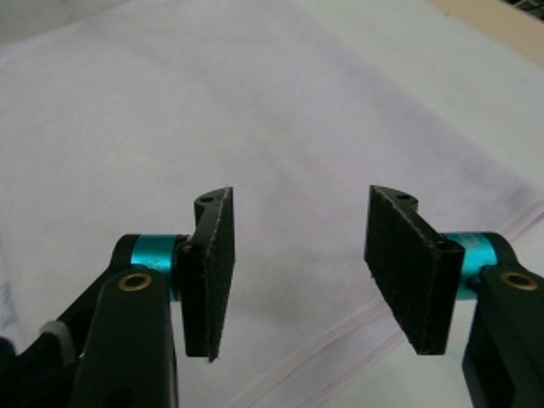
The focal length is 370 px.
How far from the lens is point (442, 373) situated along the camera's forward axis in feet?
0.563

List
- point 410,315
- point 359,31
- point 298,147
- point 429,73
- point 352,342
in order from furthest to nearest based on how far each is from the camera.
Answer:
point 359,31 → point 429,73 → point 298,147 → point 352,342 → point 410,315

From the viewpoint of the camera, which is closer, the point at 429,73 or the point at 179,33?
the point at 429,73

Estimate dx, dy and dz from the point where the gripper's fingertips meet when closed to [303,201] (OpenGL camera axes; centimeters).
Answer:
(1.3, 0.8, -11.0)

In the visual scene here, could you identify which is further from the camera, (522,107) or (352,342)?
(522,107)

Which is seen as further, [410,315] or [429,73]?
[429,73]

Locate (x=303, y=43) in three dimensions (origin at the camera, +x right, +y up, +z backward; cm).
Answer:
(2.5, 13.0, -29.8)

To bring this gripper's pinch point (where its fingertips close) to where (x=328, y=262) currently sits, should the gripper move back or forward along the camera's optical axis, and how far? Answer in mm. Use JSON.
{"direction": "forward", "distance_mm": 89}

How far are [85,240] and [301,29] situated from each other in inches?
9.17

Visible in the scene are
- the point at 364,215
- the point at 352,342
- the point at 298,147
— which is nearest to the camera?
the point at 352,342

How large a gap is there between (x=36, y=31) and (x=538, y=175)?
0.418 m

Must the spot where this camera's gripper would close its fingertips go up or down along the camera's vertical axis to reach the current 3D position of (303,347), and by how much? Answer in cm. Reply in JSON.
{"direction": "down", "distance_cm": 6.4}

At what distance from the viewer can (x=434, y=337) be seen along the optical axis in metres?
0.077

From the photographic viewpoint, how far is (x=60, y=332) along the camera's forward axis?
6.3 centimetres

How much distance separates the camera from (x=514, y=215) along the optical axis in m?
0.210

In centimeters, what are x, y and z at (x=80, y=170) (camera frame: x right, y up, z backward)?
(-12.9, 2.2, -24.6)

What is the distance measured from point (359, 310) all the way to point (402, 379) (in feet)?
0.117

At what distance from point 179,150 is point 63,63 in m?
0.151

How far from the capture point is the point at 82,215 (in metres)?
0.228

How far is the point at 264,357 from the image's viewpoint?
179mm

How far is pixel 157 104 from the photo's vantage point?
273 millimetres

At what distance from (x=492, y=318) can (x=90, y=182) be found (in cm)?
23.8

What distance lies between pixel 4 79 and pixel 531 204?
397mm

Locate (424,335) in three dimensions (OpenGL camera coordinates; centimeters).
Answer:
(3.2, -2.7, -7.7)

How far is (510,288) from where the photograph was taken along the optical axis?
0.066m

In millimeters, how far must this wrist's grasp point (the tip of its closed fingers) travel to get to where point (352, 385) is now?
101

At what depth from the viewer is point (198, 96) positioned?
0.275m
